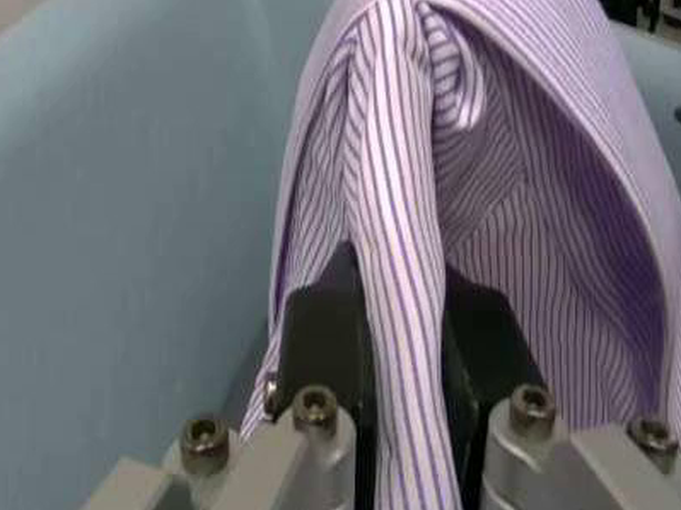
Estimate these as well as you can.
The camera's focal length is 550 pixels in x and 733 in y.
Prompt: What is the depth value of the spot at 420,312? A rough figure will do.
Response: 4 inches.

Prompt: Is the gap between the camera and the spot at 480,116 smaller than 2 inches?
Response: No.

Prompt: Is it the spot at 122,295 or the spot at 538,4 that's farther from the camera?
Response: The spot at 122,295.

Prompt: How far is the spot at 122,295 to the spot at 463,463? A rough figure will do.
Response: 22 inches.

